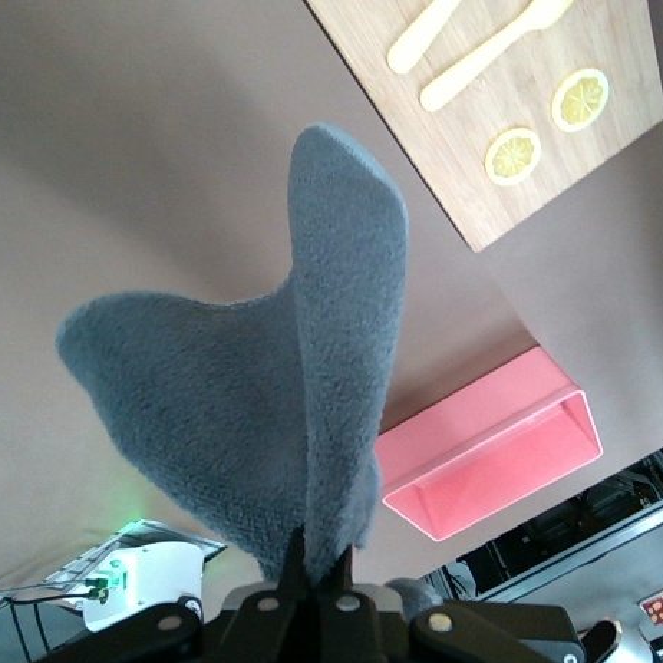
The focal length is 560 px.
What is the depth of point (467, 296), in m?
0.707
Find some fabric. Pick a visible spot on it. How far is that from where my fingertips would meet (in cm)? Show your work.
Where the fingertips would meet: at (321, 560), depth ≈ 16.4 cm
Fabric: at (244, 405), depth ≈ 17.7 cm
Ahead = object depth - fingertip depth = 17.7 - 16.4 = 1.3 cm
Right of the fingertips ≈ -2.5 cm
Down from the fingertips ≈ -4.5 cm
Distance = √(ahead² + right² + down²) = √(1.3² + (-2.5)² + (-4.5)²) = 5.3 cm
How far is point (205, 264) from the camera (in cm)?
55.3
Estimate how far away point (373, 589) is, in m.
0.138
